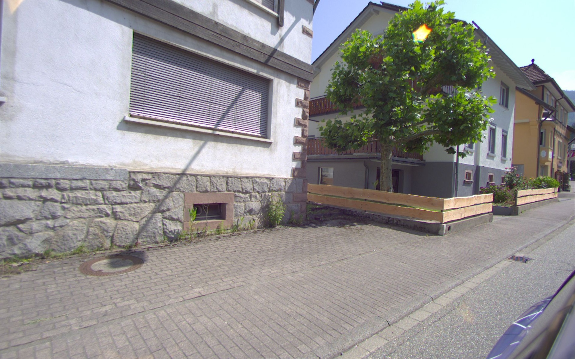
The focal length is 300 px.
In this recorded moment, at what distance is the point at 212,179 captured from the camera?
18.7 feet

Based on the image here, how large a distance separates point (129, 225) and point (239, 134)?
2727 mm

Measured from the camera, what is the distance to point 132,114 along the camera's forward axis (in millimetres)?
4824

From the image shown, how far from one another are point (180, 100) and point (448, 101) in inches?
293

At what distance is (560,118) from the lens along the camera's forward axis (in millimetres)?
27352

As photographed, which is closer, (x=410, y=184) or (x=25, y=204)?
(x=25, y=204)

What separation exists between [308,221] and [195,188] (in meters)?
3.16

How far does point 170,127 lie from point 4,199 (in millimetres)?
2367

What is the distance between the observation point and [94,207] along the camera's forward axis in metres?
4.34

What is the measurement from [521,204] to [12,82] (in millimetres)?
15463

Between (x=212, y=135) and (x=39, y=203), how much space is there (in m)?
2.82

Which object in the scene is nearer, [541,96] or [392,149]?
[392,149]

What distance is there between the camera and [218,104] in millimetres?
5923

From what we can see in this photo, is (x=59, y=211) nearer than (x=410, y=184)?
Yes

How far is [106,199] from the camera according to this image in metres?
4.46

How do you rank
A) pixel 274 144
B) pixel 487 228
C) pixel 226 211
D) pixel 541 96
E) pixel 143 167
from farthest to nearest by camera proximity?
1. pixel 541 96
2. pixel 487 228
3. pixel 274 144
4. pixel 226 211
5. pixel 143 167

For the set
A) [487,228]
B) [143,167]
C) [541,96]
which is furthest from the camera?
[541,96]

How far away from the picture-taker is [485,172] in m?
15.6

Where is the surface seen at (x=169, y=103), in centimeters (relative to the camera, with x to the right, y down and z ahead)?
(-199, -122, 521)

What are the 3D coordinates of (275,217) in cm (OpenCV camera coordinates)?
(-19, 91, 671)

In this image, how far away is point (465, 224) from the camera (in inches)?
307

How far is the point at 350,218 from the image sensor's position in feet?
26.9

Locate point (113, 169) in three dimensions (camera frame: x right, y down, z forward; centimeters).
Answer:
(-258, -10, 452)
